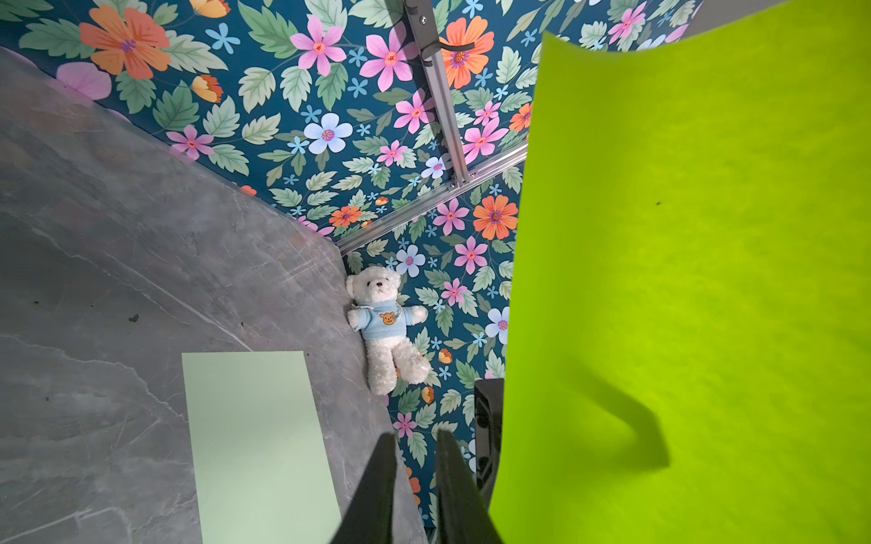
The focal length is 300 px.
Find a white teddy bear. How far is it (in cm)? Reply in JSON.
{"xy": [379, 316], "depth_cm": 77.3}
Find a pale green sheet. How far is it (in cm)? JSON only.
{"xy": [261, 469], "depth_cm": 37.7}
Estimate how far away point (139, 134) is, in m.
0.41
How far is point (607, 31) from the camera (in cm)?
57.8
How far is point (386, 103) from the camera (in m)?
0.55
